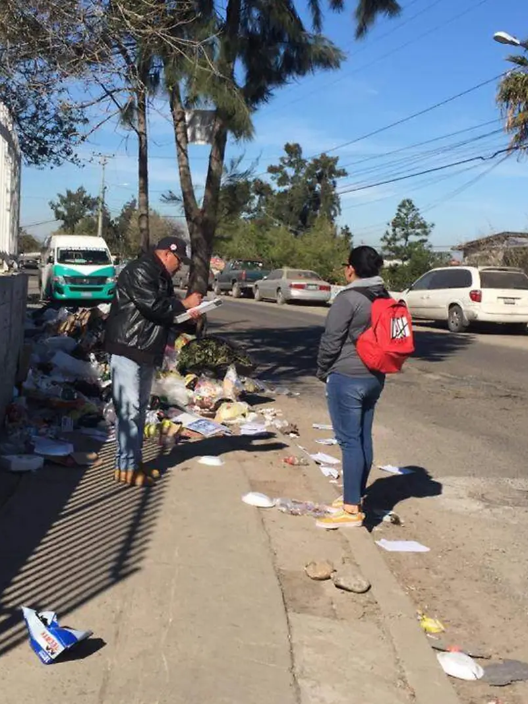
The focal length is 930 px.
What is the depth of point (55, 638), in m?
3.779
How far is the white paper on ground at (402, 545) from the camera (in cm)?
577.3
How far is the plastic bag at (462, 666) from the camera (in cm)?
407.8
